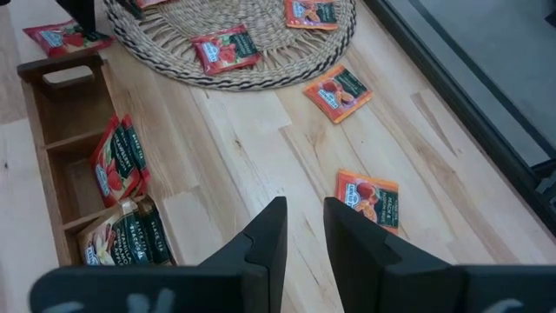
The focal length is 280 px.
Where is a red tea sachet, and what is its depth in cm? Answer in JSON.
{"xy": [224, 48], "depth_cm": 36.5}
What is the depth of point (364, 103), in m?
0.381
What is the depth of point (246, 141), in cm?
33.3
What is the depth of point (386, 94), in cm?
39.6
